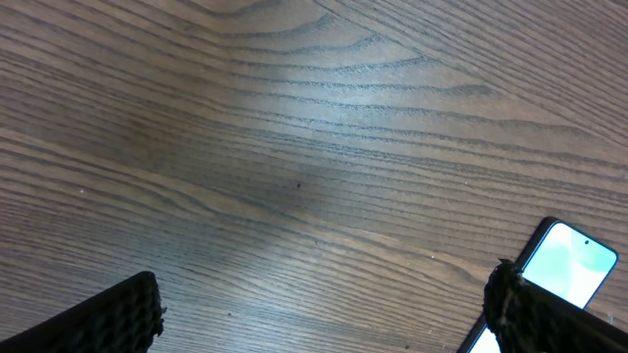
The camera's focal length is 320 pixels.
* **end effector lateral offset to the lit phone located at (568,265):** 0.197 meters to the right
* **the lit phone located at (568,265) ahead of fingertips along the gripper's axis:** 0.120 meters
